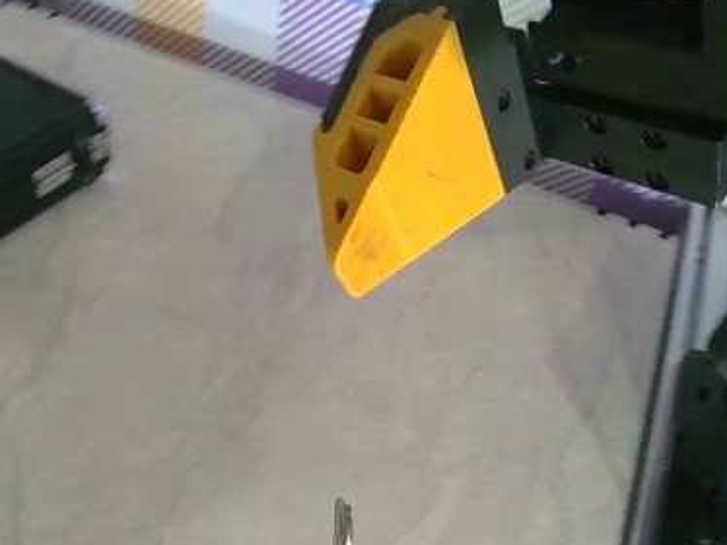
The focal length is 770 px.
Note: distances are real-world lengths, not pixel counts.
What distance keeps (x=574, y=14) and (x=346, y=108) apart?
0.061 metres

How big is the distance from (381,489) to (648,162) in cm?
30.0

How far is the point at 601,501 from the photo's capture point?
46.8 centimetres

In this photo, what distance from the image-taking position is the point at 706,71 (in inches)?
6.72

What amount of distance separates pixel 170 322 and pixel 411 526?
21.4 cm

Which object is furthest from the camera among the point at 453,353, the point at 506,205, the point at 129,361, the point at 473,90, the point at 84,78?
the point at 84,78

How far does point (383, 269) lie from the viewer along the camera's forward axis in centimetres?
18.8

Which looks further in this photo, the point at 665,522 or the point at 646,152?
the point at 665,522

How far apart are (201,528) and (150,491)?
3.7 cm

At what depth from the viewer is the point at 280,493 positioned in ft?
1.428

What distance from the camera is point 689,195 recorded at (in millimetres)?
198

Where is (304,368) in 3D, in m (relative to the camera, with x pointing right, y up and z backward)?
(-0.040, -0.065, -0.508)

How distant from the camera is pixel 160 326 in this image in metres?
0.515

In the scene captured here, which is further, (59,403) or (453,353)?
(453,353)

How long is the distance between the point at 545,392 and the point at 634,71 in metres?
0.370

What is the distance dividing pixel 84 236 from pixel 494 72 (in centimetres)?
44.5

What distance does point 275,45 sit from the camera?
2.701ft

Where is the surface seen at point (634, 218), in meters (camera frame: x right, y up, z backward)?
(0.265, 0.051, -0.766)

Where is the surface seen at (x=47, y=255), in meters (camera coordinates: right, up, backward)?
(-0.229, 0.012, -0.546)

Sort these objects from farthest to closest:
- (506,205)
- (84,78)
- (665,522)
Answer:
(84,78), (506,205), (665,522)

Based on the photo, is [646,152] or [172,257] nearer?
[646,152]

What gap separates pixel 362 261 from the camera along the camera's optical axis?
18.0 centimetres

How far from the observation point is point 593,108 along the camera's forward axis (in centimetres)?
20.0
